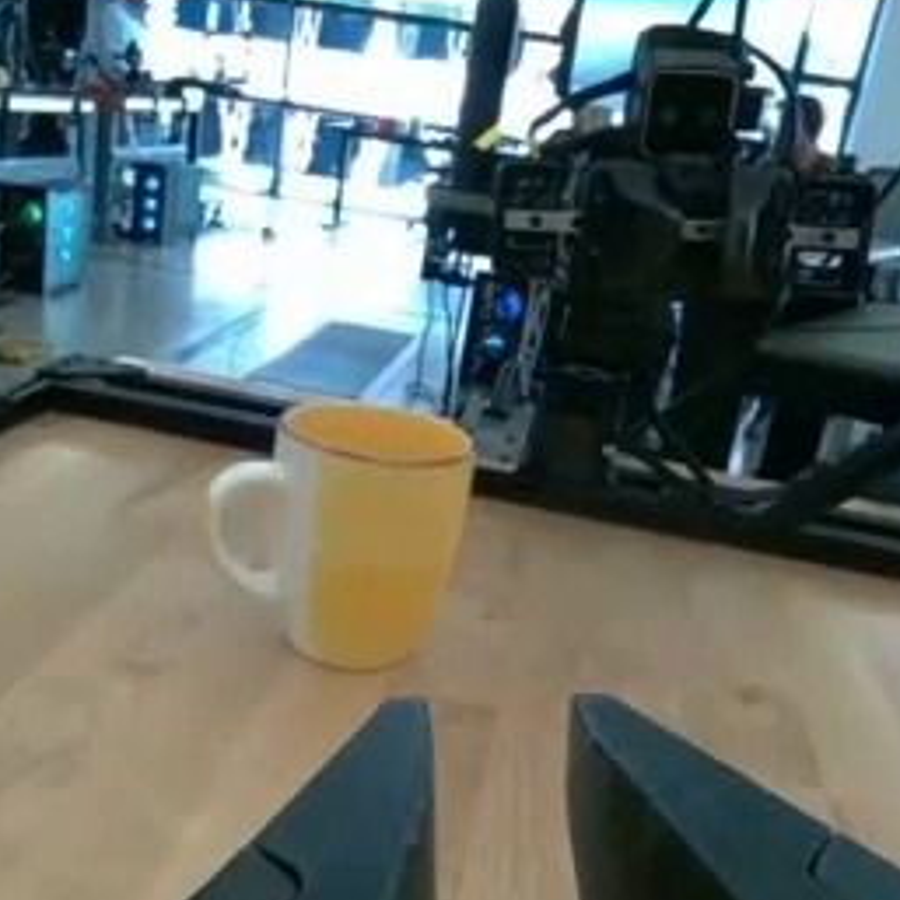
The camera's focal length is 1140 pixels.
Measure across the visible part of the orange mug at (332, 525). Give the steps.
True size ≈ 11.8 cm
Edge pixels: (301, 650), (363, 402)
Size in the image = √((363 − 301)² + (650 − 402)²) = 256 px
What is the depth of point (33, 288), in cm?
491.5
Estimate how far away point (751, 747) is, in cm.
49.1
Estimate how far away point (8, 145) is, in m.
4.65
